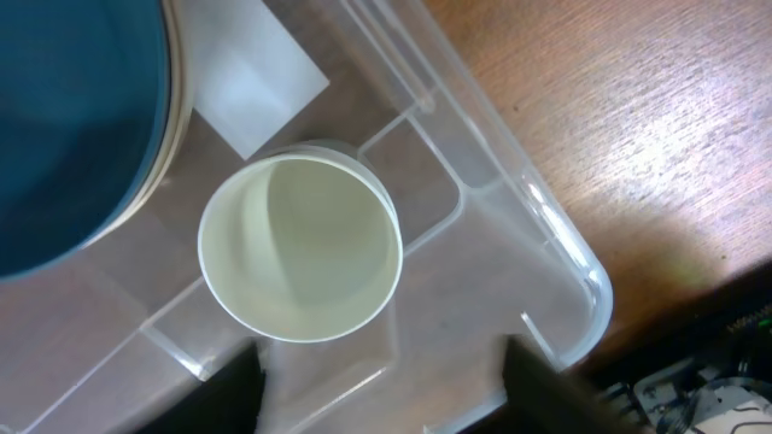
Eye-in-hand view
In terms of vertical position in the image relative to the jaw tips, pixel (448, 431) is further down.
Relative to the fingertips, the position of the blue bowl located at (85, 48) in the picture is higher.
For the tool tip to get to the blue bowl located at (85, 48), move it 15.7 cm left, 6.2 cm up and 14.9 cm forward.
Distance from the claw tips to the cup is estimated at 10.9 cm.
